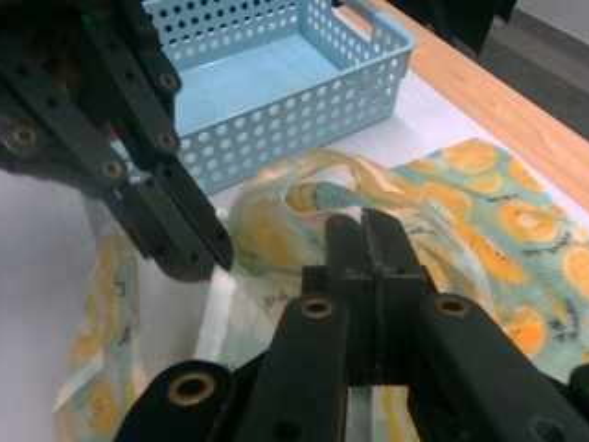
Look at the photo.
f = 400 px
What's the depth to the surface at 575,19?
[a] 3.02 metres
[b] 1.42 metres
[c] 0.67 metres
b
Which is nearer in depth, the surface at 529,54 or the surface at 126,41?
[a] the surface at 529,54
[b] the surface at 126,41
b
the depth at the surface at 370,115?
[a] 1.75 metres
[b] 3.71 metres
[c] 0.82 metres
[d] 0.39 metres
d
How far is the surface at 424,181 away from the surface at 529,54?
[a] 15.41 metres
[b] 3.39 metres
[c] 7.23 metres
[d] 1.59 metres
d
